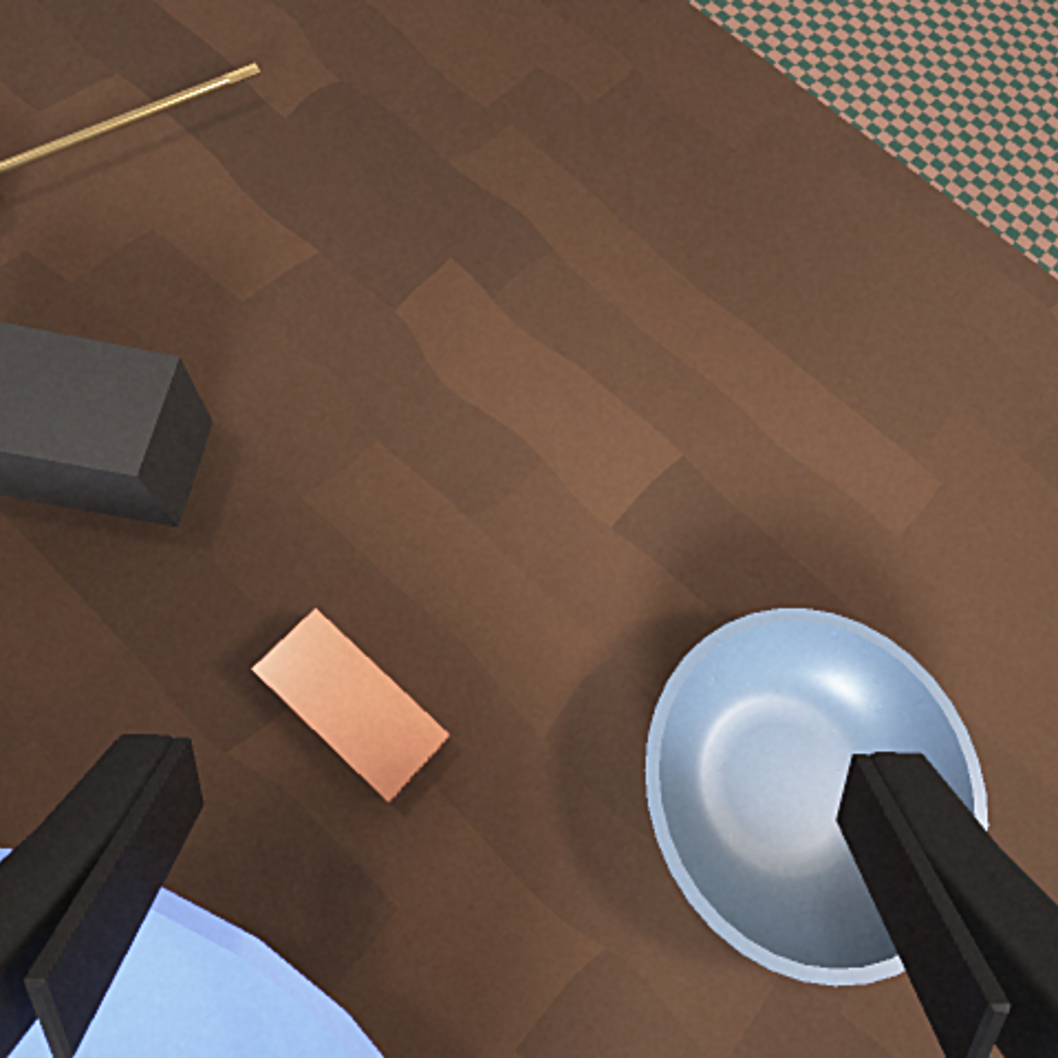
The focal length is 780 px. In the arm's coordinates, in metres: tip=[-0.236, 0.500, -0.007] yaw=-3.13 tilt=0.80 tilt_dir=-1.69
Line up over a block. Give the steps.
Block: at (351, 704)
Spot straight below the gripper: (479, 792)
Offset right in the picture ≈ -0.030 m
Offset up in the picture ≈ 0.017 m
Picture right, in the arm's axes = (cos(yaw), sin(yaw)) = (cos(-3.13), sin(-3.13)) = (-1.000, -0.012)
Picture up, in the arm's axes = (-sin(yaw), cos(yaw)) = (0.012, -1.000)
Move = offset right · picture right + offset up · picture up = -0.030 · (-1.000, -0.012) + 0.017 · (0.012, -1.000) = (0.030, -0.017) m
New position = tip + move = (-0.236, 0.500) + (0.030, -0.017) = (-0.206, 0.483) m
Distance to move = √(0.030² + (-0.017)²) = 0.034 m
Lined up to begin with (within 0.02 m)? 0.034 ≥ 0.02, so no
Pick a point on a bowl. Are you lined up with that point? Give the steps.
Bowl: at (781, 779)
Spot straight below the gripper: (479, 792)
Offset right in the picture ≈ 0.072 m
Offset up in the picture ≈ 0.004 m
Picture right, in the arm's axes = (cos(yaw), sin(yaw)) = (cos(-3.13), sin(-3.13)) = (-1.000, -0.012)
Picture up, in the arm's axes = (-sin(yaw), cos(yaw)) = (0.012, -1.000)
Move = offset right · picture right + offset up · picture up = 0.072 · (-1.000, -0.012) + 0.004 · (0.012, -1.000) = (-0.072, -0.005) m
New position = tip + move = (-0.236, 0.500) + (-0.072, -0.005) = (-0.308, 0.495) m
Distance to move = √((-0.072)² + (-0.005)²) = 0.072 m
Lined up (within 0.02 m)? 0.072 ≥ 0.02, so no
